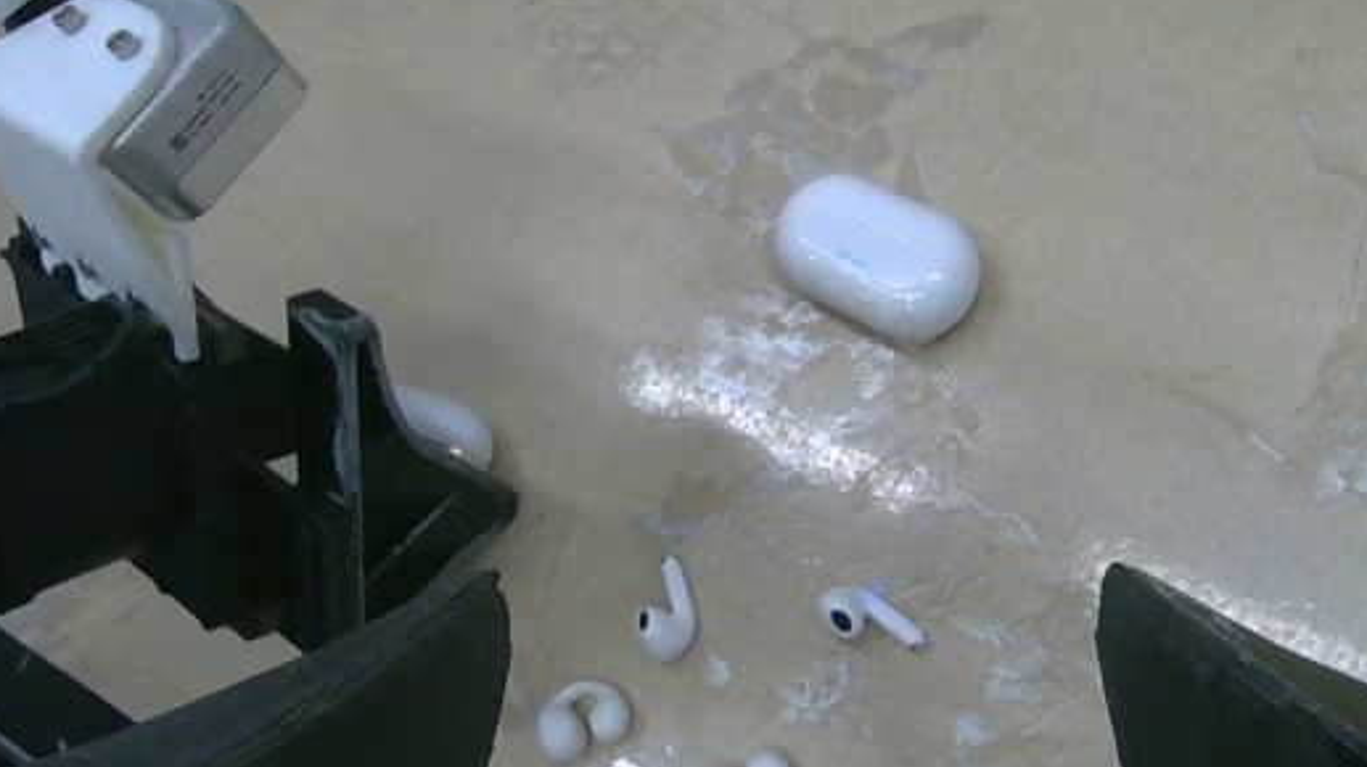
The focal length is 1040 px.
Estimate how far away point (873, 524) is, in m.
0.309
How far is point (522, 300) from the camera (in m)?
0.368
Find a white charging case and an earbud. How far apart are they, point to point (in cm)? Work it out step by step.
White charging case: pixel (873, 252), depth ≈ 30.5 cm
Earbud: pixel (561, 728), depth ≈ 30.8 cm
Offset in the image plane ≈ 16.8 cm
Depth offset = 30.8 - 30.5 = 0.3 cm
Total distance = √(offset in the image plane² + depth offset²) = √(16.8² + 0.3²) = 16.8 cm
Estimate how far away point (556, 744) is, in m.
0.307
